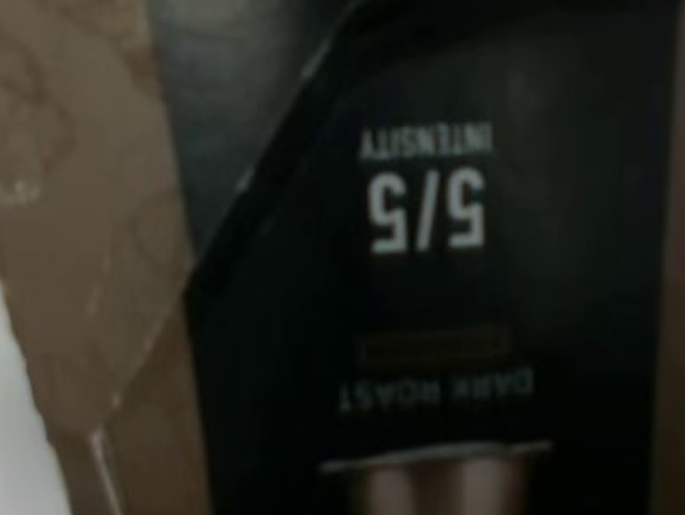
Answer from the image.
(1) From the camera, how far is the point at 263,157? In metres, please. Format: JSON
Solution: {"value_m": 0.080}
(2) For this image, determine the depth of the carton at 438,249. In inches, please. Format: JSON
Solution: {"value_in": 3.2}
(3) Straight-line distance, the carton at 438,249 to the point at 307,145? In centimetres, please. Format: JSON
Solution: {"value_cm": 1.3}
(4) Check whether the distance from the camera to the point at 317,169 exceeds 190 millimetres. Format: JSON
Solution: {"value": false}
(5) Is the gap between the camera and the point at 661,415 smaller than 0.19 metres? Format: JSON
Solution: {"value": true}
